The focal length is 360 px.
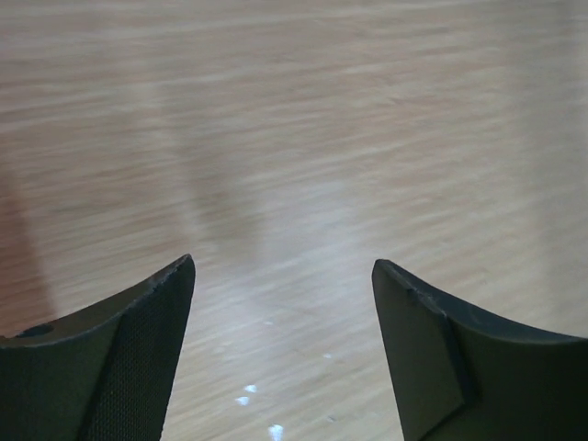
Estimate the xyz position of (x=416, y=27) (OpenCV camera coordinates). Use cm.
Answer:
(10.1, -16.3, 29.7)

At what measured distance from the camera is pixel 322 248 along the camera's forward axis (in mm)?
282

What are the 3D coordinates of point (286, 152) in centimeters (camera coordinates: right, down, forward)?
(-0.6, -5.2, 26.6)

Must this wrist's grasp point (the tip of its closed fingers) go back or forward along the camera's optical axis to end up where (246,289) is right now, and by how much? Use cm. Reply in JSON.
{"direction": "forward", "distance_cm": 11.3}

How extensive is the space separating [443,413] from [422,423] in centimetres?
1.6

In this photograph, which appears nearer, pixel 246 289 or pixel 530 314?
pixel 246 289

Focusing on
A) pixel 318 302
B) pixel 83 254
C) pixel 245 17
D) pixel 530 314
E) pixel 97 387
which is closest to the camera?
pixel 97 387

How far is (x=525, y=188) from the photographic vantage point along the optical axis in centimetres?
35.3

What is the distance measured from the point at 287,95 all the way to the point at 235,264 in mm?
128

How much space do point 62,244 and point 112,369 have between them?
176 millimetres

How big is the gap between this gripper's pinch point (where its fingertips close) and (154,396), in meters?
0.067

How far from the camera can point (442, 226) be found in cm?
32.1

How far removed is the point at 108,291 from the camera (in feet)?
0.758

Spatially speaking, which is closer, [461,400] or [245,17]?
[461,400]

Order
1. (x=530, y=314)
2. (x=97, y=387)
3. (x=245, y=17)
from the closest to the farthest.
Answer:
1. (x=97, y=387)
2. (x=245, y=17)
3. (x=530, y=314)

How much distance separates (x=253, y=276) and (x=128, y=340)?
17.7cm

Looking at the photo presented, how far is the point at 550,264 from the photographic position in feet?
1.227

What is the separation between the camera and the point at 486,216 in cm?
33.8

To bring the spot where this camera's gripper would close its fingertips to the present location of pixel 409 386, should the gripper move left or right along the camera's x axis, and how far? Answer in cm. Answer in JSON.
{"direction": "right", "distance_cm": 3.8}

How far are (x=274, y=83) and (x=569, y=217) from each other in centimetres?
34.2

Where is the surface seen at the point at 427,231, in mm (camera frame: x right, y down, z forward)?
(116, 8, 315)

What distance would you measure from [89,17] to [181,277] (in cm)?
18.9

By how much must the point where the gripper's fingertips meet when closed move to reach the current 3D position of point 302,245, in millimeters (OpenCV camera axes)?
(9, -1, 126)

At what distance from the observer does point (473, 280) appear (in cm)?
33.8

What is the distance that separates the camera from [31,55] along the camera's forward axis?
20.9 cm

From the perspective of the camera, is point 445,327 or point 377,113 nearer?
point 445,327

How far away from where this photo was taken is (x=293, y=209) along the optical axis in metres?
0.271
